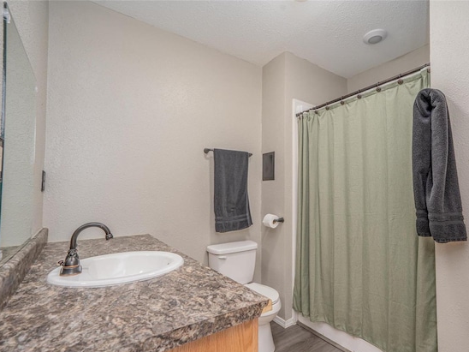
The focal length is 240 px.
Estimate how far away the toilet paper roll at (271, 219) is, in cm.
212.5
